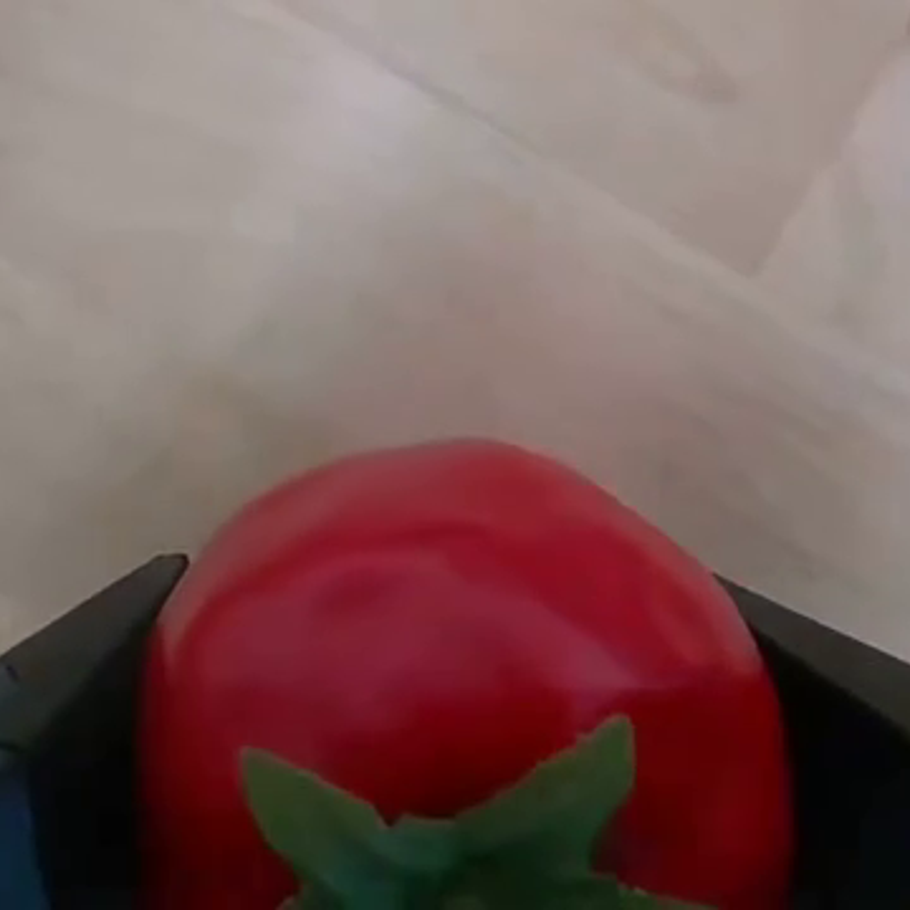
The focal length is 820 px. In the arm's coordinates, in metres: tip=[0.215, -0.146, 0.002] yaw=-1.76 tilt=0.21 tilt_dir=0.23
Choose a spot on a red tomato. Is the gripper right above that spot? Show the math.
Red tomato: pixel (463, 671)
Where the gripper would land: (456, 596)
Error right in the picture ≈ 0.000 m
Error up in the picture ≈ 0.008 m (measured in the arm's xy plane; from this camera angle, the point appears below the landing spot)
Picture right, in the arm's axes = (cos(yaw), sin(yaw)) = (cos(-1.76), sin(-1.76)) = (-0.188, -0.982)
Picture up, in the arm's axes = (-sin(yaw), cos(yaw)) = (0.982, -0.188)
Move = error right * picture right + error up * picture up = 0.000 * (-0.188, -0.982) + 0.008 * (0.982, -0.188) = (0.008, -0.002) m
New position = tip + move = (0.215, -0.146) + (0.008, -0.002) = (0.223, -0.148) m
Length of the move = sqrt(0.008^2 + (-0.002)^2) = 0.008 m
Lined up (within 0.02 m)? 0.008 < 0.02, so yes
